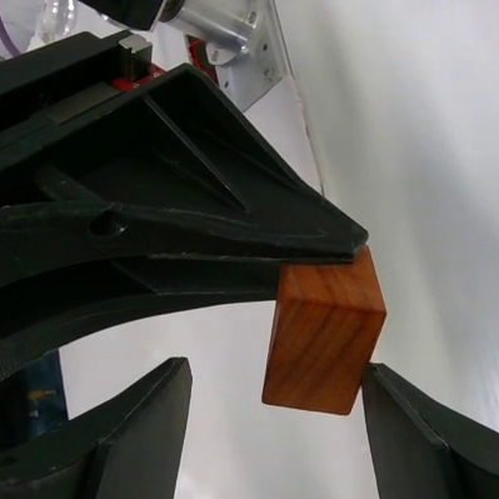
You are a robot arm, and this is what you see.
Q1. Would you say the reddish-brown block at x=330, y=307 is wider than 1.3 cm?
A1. yes

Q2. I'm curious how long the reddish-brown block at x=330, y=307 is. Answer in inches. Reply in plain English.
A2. Physically, the reddish-brown block at x=330, y=307 is about 1.8 in in length.

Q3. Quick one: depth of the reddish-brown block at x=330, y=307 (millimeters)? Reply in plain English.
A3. The reddish-brown block at x=330, y=307 sits 134 mm from the camera.

